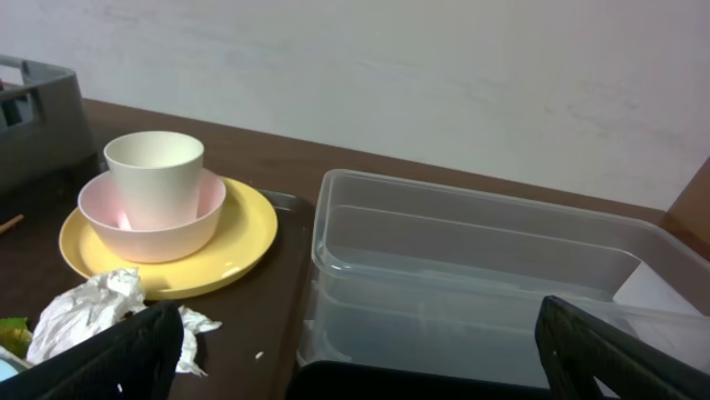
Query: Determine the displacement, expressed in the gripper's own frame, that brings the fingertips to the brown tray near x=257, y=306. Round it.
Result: 3 in left; 5 in down; 6 in forward
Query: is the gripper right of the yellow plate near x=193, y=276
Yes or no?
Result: yes
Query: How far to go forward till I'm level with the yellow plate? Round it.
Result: about 7 in
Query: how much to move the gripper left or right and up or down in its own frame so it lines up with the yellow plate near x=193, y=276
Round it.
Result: 5 in left; 5 in down
